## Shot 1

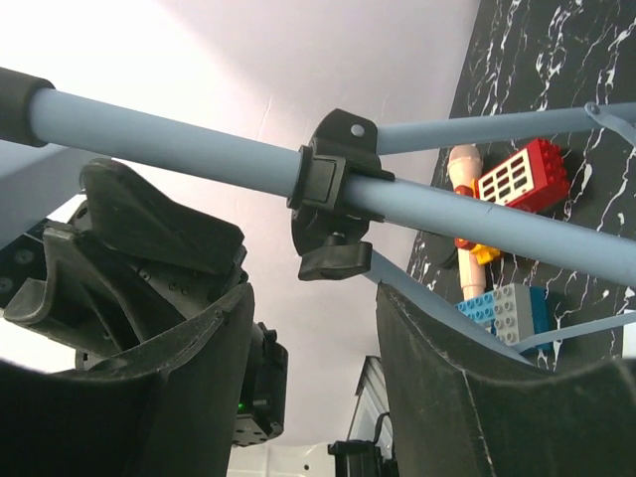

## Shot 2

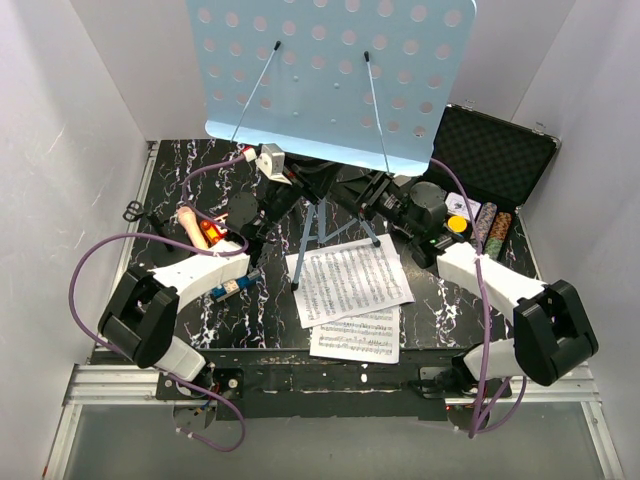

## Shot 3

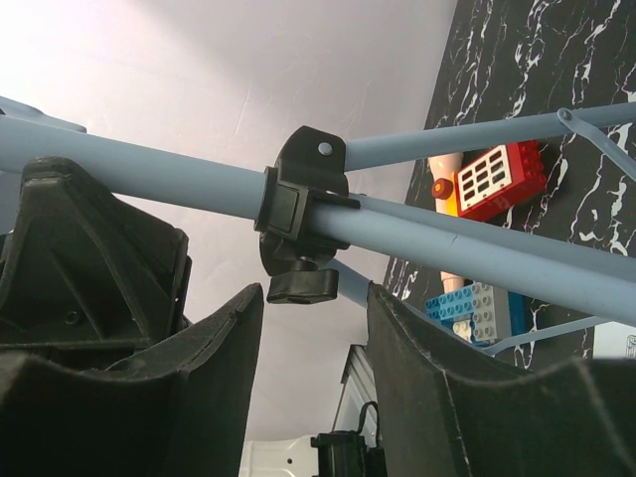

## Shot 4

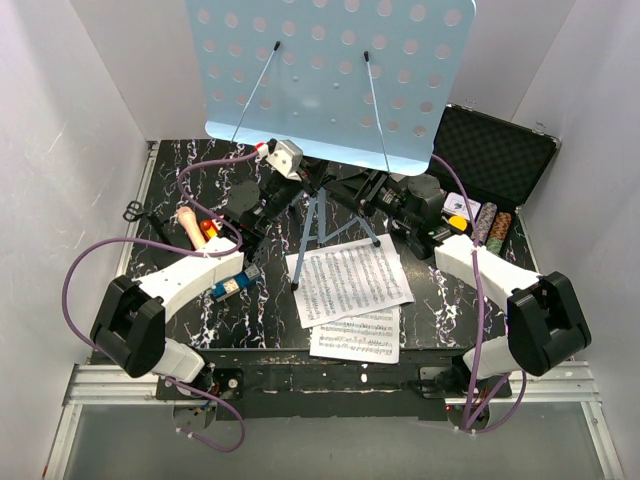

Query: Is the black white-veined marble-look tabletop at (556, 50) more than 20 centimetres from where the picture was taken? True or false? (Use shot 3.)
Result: True.
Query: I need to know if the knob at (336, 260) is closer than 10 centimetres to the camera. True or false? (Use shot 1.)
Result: False.
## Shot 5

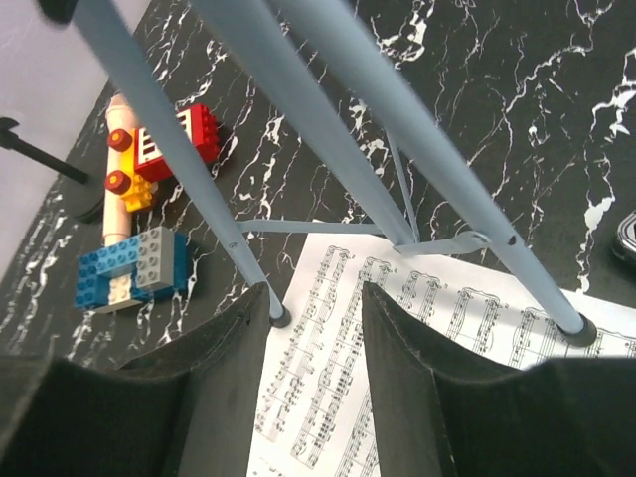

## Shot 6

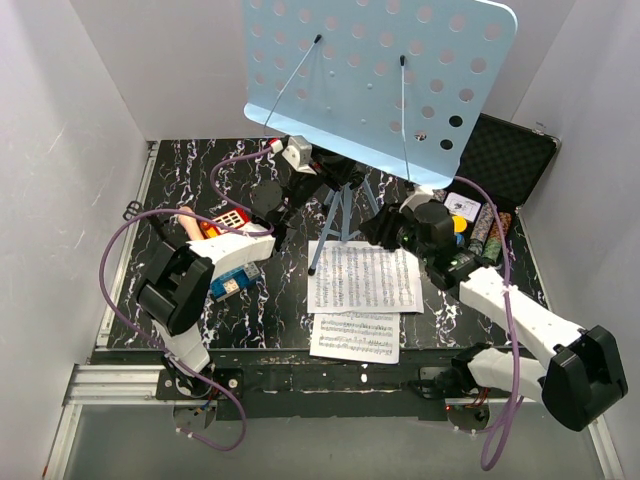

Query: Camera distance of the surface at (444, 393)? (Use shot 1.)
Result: Roughly 7.0 centimetres from the viewpoint.
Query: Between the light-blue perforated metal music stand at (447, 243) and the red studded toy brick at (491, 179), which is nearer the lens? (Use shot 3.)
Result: Should be the light-blue perforated metal music stand.
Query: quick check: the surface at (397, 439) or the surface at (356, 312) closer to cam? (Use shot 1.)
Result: The surface at (397, 439).
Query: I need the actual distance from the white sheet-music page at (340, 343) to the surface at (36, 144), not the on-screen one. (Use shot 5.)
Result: approx 62.6 centimetres
